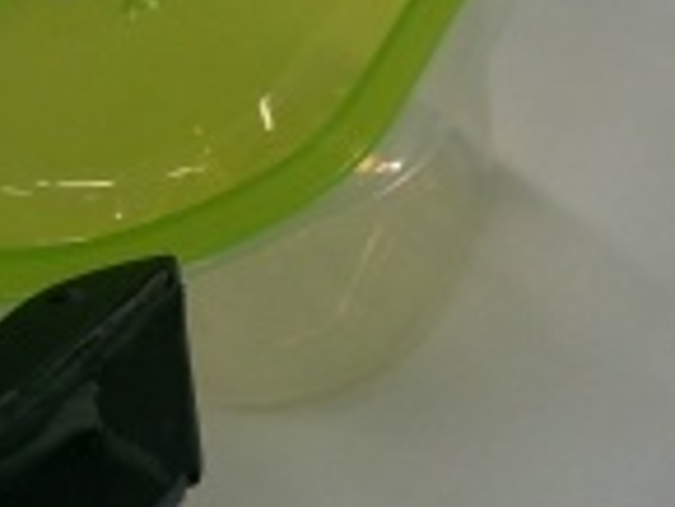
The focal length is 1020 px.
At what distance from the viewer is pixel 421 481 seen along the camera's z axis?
0.537 feet

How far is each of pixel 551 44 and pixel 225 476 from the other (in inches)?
4.19

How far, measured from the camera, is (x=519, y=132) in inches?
7.76

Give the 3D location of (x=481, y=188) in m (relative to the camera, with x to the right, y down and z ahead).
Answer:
(0.028, -0.012, 0.193)

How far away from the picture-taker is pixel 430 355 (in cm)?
17.6

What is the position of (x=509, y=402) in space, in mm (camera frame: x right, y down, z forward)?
(28, 25, 165)

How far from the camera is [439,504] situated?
16.0cm

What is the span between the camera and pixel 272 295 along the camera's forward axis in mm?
196

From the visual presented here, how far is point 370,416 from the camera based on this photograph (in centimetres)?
17.4

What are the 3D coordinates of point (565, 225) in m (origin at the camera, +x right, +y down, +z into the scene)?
(0.041, -0.005, 0.180)

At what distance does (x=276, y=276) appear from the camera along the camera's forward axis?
7.77 inches

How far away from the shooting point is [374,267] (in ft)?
0.628

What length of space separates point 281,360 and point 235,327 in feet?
0.042

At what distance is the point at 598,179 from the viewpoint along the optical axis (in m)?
0.184
